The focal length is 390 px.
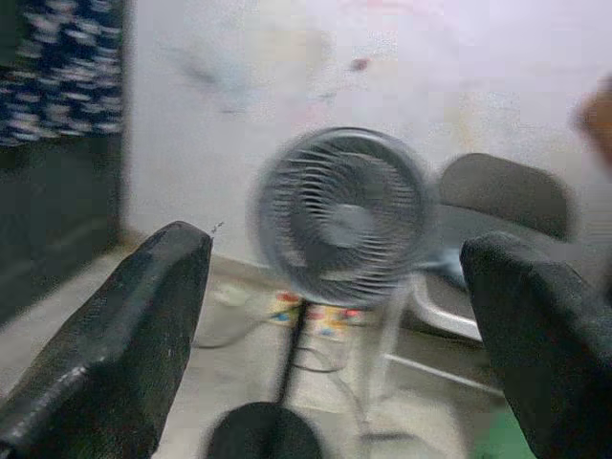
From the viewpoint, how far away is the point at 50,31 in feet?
2.871

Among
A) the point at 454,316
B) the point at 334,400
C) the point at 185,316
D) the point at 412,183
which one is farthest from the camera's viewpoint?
the point at 334,400

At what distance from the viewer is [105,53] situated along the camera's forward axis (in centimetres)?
99.1

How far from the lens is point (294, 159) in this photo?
519 millimetres

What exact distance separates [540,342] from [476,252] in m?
0.029

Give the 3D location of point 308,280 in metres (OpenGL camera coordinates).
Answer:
(0.005, -0.078, -0.573)

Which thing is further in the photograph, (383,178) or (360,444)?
(360,444)

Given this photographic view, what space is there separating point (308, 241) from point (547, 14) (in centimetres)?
97.9

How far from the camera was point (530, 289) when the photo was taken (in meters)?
0.073

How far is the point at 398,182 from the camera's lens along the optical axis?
0.536 m

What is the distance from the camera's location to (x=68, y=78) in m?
0.947

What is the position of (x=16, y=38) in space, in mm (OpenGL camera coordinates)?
(-557, 366, -755)

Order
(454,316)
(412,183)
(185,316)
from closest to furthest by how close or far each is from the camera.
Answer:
(185,316) → (412,183) → (454,316)

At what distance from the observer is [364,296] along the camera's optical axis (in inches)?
22.73

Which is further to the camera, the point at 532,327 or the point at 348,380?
the point at 348,380

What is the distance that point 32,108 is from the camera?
87.3 centimetres

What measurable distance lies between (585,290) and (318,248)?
49.1 centimetres

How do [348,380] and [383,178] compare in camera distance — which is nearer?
[383,178]

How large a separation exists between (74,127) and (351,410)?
104.5cm

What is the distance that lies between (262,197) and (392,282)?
22.7cm

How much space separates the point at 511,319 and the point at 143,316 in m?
0.071

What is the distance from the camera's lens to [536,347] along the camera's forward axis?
0.071 m

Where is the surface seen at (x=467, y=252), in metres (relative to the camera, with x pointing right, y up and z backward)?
(0.042, -0.007, -0.101)
